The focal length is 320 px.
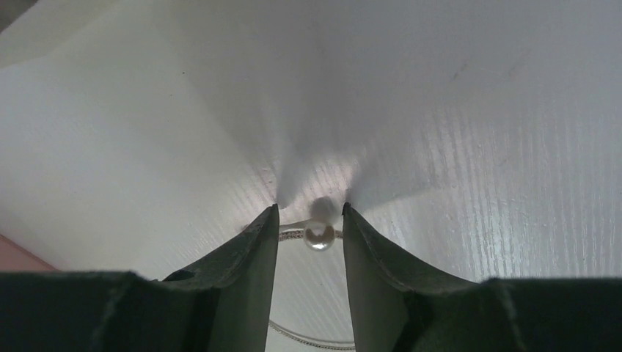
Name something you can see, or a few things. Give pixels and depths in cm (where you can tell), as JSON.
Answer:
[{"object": "thin silver necklace", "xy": [292, 234]}, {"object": "small pearl", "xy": [319, 235], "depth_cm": 15.9}, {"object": "white table", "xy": [455, 110], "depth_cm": 11.5}]

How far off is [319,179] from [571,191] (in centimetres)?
10.2

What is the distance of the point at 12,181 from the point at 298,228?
0.164 m

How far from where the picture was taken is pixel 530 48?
10.0cm

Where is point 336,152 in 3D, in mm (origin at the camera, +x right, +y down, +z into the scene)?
(9, -10, 132)

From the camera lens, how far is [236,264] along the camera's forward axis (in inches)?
3.17

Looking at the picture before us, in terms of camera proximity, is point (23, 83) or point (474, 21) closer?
point (474, 21)

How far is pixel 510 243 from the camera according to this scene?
5.67 inches

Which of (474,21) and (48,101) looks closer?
(474,21)

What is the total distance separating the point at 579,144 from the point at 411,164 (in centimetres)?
5.9

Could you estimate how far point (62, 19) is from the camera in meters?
0.117

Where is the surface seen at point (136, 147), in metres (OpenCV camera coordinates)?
(-0.083, -0.013, 0.148)

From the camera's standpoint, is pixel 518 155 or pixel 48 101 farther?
pixel 48 101

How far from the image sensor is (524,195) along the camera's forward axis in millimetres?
129

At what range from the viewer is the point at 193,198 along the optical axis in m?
0.161

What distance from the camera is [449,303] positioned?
42 mm

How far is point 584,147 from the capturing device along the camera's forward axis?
0.114m
